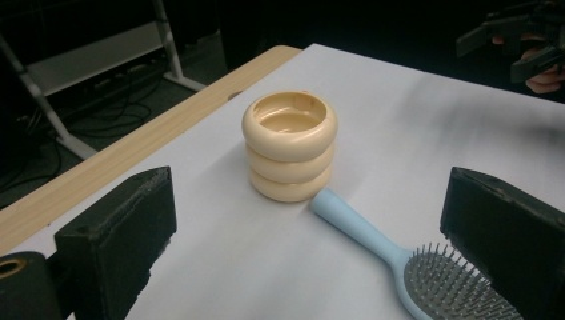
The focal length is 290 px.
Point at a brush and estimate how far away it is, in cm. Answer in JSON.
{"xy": [444, 290], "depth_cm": 24.4}
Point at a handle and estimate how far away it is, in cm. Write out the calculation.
Location: (328, 206)
Endpoints: (316, 196), (396, 261)
Span in the image = sqrt((396 - 316)^2 + (261 - 196)^2) = 103 px
Physical span: about 10.0 cm
Distance = focal length * physical span / span in the image = 290 * 10.0 / 103 = 28.2 cm
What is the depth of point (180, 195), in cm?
35.3
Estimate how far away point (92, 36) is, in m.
1.52
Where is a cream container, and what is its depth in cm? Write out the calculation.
Location: (289, 122)
Endpoints: (289, 91), (289, 202)
Span in the image = 202 - 91 = 111 px
Physical span: about 12.9 cm
Distance = focal length * physical span / span in the image = 290 * 12.9 / 111 = 33.7 cm
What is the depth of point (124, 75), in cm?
201.4
